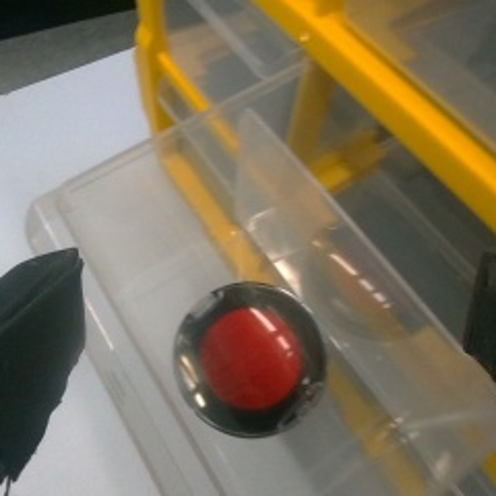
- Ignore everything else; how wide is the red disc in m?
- ~0.039 m
